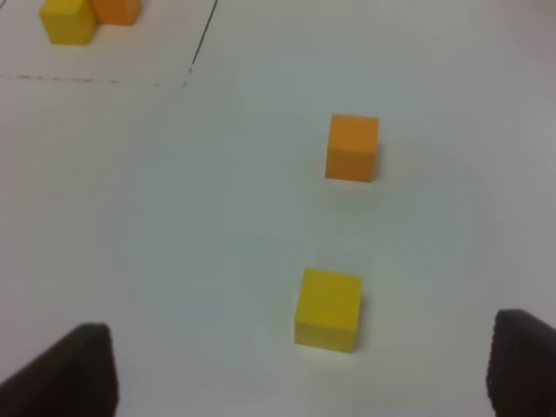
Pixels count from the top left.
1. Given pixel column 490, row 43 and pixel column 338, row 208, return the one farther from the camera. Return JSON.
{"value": "pixel column 490, row 43"}
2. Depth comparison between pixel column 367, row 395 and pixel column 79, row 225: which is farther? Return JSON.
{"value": "pixel column 79, row 225"}
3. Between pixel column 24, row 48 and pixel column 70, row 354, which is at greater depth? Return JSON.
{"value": "pixel column 24, row 48"}
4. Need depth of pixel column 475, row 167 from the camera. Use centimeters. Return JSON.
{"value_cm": 48.2}
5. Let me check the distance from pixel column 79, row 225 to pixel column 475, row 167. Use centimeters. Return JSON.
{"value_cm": 35.0}
